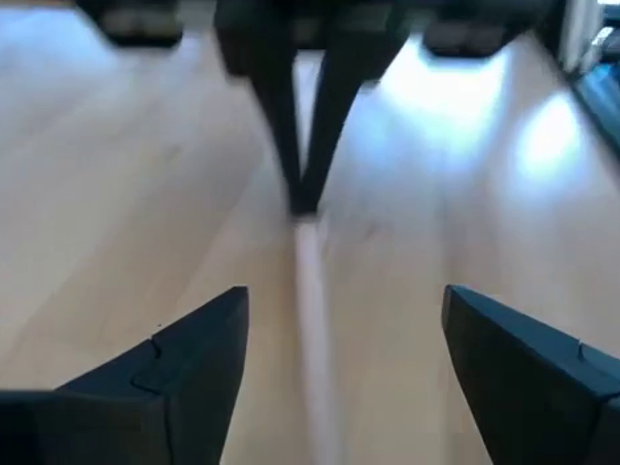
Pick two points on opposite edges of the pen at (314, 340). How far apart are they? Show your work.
Physical size: about 1.1 cm
Edges: (299, 342), (331, 339)
Size in pixels = sqrt((331 - 299)^2 + (342 - 339)^2) = 32 px
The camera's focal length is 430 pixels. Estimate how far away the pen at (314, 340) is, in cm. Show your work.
Distance from the camera = focal length * physical size / size in pixels = 430 * 1.1 / 32 = 14.8 cm
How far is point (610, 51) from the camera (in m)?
0.425
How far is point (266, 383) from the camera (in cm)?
14.2
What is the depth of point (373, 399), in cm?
13.8
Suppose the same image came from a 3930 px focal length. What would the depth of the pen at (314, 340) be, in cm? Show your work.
Distance from the camera = focal length * physical size / size in pixels = 3930 * 1.1 / 32 = 135.1 cm
